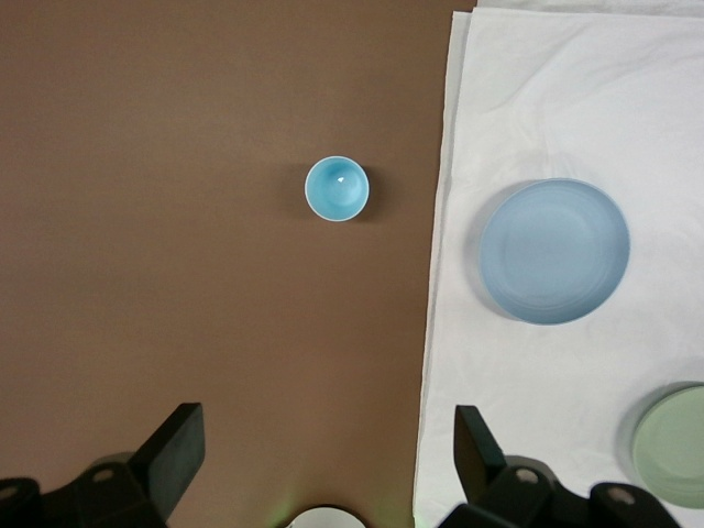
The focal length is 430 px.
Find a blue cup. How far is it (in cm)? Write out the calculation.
Position in the image: (337, 188)
Edge pixels: (337, 156), (337, 221)
Size in pixels = 221 - 156 = 65 px
Actual size: about 8.2 cm
Depth = focal length * actual size / size in pixels = 430 * 8.2 / 65 = 54.2 cm
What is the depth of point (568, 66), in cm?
53.9
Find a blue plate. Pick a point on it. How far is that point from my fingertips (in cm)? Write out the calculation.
Where the fingertips would meet: at (328, 429), depth: about 16.4 cm
Blue plate: at (553, 251), depth: about 58.0 cm
Ahead = object depth - fingertip depth = 58.0 - 16.4 = 41.6 cm
Right of the fingertips: about 28.1 cm
Down from the fingertips: about -8.6 cm
Straight-line distance = sqrt(ahead^2 + right^2 + down^2) = sqrt(41.6^2 + 28.1^2 + (-8.6)^2) = 50.9 cm
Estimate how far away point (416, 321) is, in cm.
61.8
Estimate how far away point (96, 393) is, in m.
0.670
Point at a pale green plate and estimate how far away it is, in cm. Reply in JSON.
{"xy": [671, 447], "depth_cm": 62.6}
